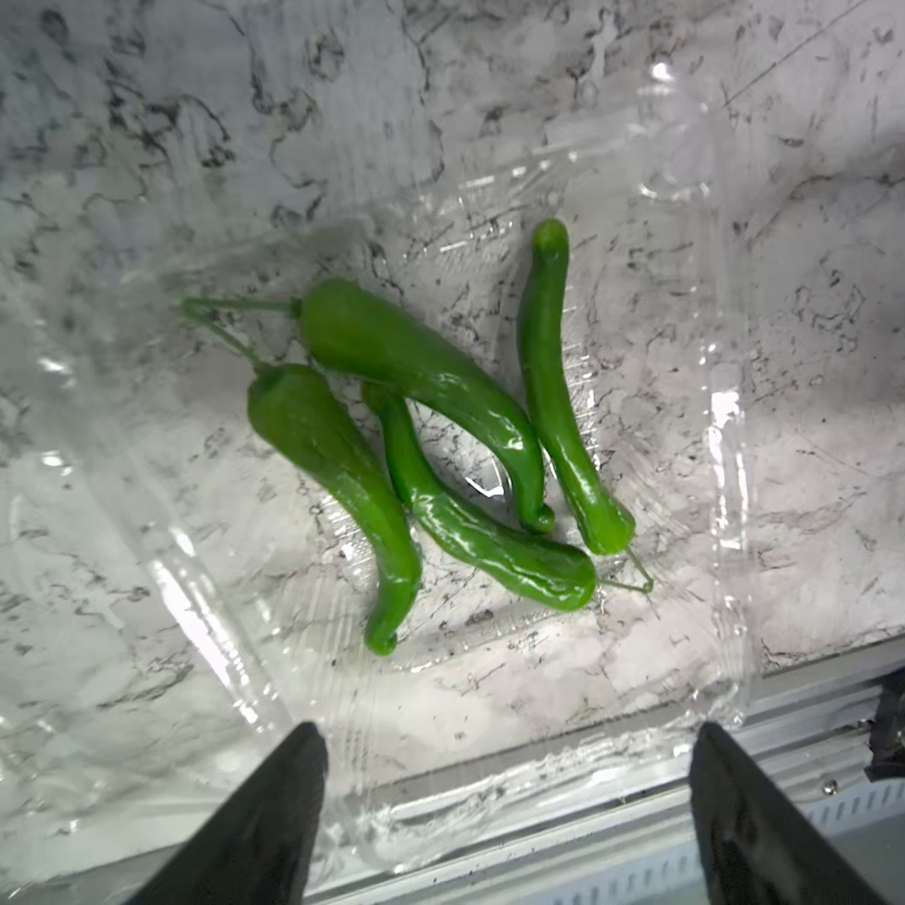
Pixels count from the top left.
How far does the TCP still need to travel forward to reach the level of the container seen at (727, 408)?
0.110m
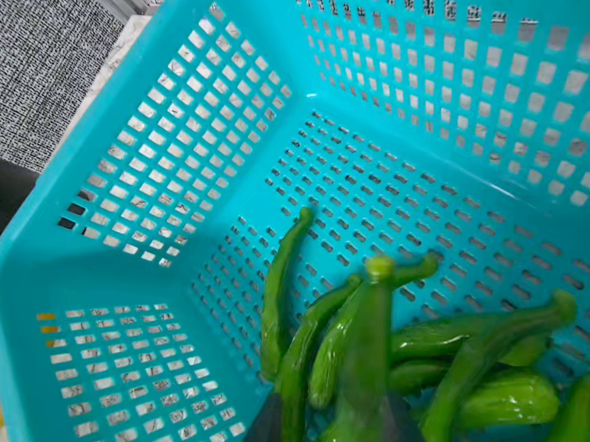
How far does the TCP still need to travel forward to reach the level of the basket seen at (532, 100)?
0.087m
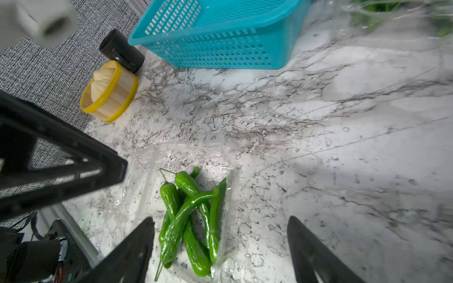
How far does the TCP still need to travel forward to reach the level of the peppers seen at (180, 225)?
0.066m
